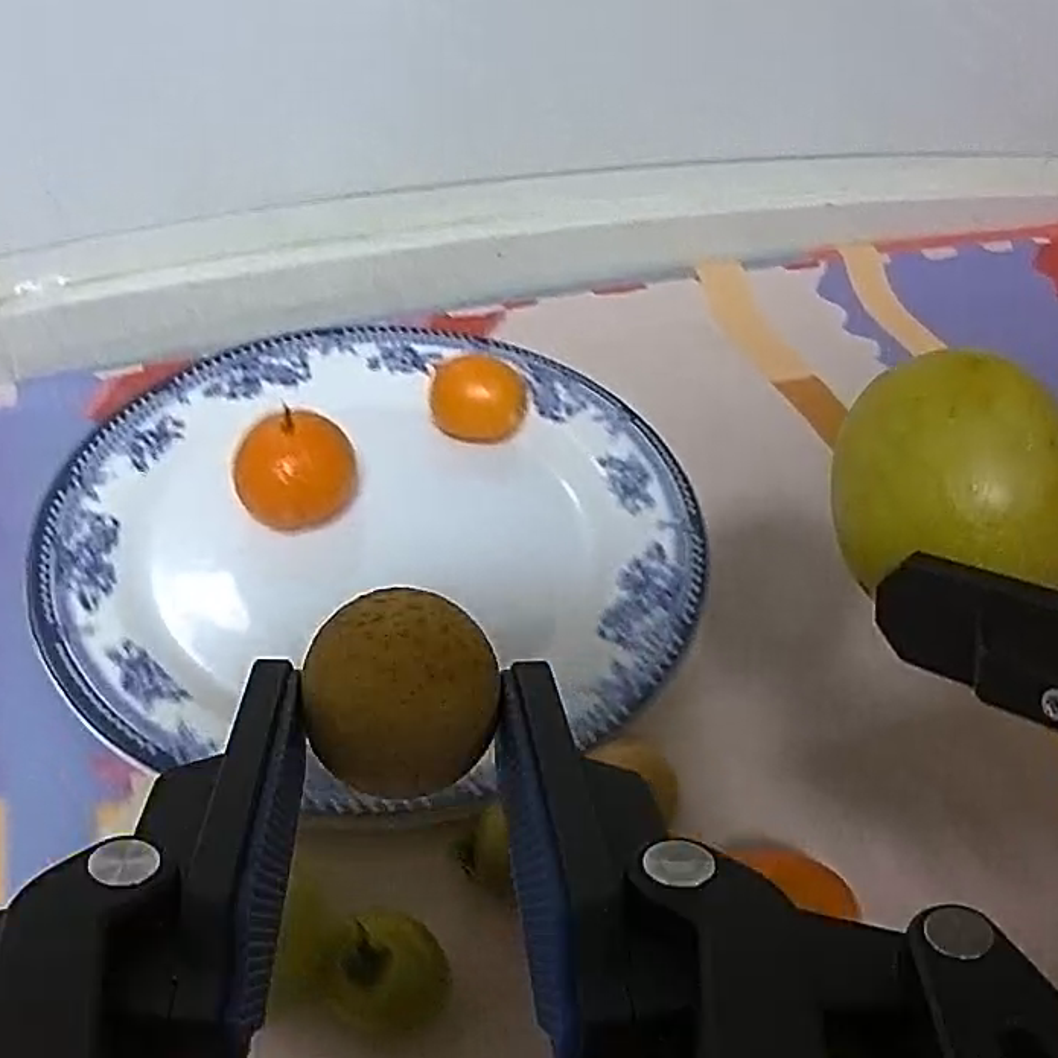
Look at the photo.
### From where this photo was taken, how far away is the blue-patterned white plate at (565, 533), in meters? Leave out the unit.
0.309

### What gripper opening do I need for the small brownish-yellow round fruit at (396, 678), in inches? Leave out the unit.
1.0

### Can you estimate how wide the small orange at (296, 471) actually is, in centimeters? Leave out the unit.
4.1

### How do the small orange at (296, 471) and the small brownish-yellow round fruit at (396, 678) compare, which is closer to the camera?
small brownish-yellow round fruit

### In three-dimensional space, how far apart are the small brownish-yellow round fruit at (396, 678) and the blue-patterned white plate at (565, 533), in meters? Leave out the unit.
0.208

